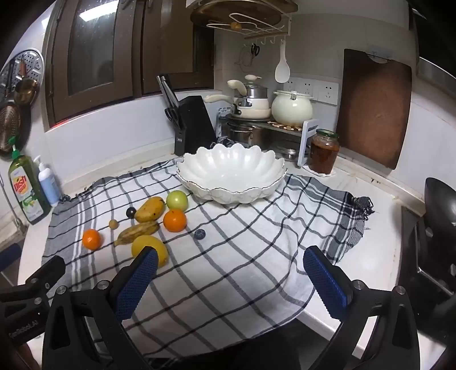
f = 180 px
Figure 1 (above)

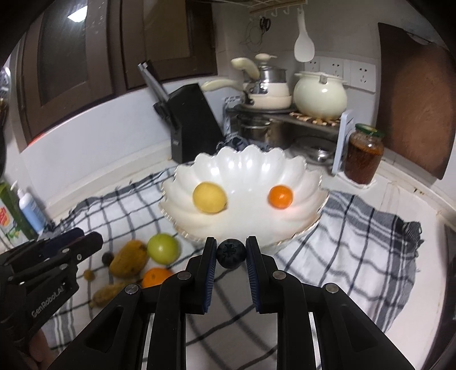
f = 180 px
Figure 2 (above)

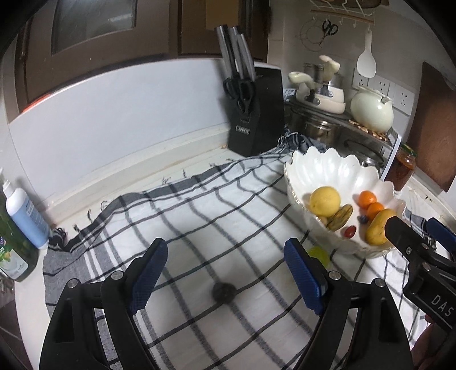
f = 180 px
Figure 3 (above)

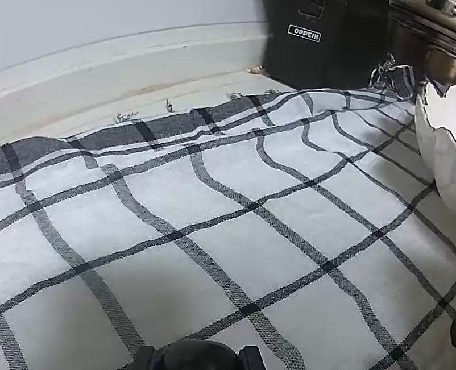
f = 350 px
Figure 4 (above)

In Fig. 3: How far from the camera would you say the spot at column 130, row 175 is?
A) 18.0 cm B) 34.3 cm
B
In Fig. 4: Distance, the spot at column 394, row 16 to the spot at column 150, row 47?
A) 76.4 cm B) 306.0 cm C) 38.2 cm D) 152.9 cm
C
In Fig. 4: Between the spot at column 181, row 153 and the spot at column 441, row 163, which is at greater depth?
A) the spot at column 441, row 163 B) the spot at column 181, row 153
B
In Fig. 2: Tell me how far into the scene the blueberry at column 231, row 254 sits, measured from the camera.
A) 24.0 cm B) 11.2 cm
B
